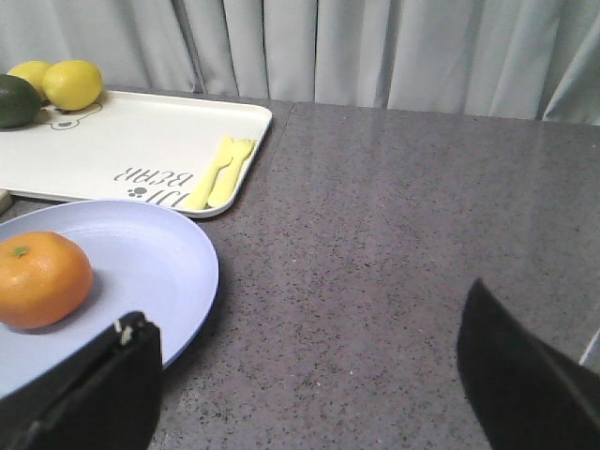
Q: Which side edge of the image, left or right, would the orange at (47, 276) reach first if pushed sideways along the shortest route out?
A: Left
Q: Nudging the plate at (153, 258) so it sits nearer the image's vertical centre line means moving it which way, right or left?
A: Right
